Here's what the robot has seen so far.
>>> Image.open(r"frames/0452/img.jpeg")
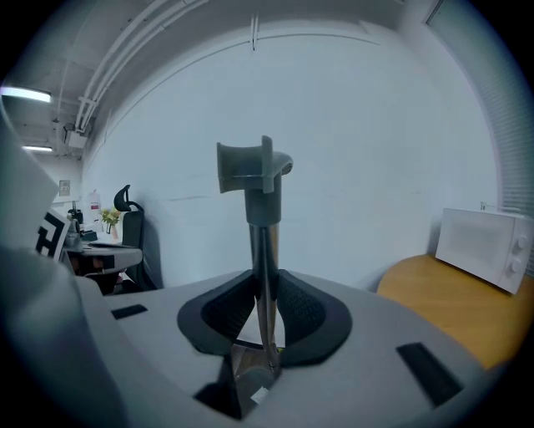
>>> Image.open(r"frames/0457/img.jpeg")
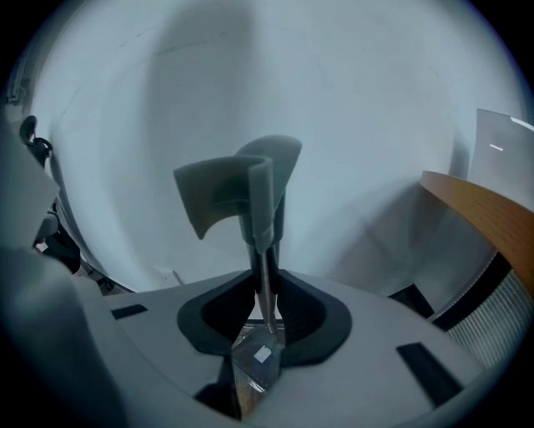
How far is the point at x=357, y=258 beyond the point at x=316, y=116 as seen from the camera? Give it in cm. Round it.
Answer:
16 centimetres.
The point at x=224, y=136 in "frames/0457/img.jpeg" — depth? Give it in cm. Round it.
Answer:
17 centimetres.
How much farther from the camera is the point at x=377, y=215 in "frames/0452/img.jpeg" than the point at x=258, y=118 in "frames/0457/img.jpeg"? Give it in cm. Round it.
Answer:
26 centimetres.
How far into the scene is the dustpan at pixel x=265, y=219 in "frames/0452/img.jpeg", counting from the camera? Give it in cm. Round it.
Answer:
8 centimetres.
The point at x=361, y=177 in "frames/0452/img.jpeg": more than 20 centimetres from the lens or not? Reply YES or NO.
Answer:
YES.
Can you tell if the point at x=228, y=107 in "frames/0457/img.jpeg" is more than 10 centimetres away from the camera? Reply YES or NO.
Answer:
YES.
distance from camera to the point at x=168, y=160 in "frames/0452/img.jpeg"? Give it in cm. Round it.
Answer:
58 centimetres.
